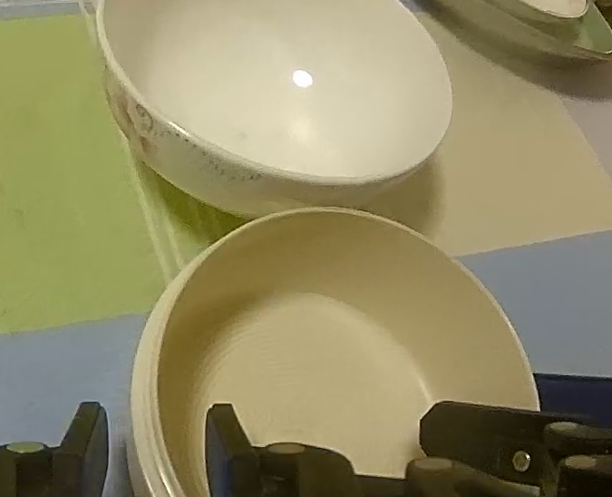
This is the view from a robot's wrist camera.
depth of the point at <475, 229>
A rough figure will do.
29 centimetres
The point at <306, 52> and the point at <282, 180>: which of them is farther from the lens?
The point at <306, 52>
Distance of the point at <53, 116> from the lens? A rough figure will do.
24 centimetres
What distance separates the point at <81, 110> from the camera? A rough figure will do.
25 centimetres
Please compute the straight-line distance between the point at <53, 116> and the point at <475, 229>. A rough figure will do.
18 centimetres
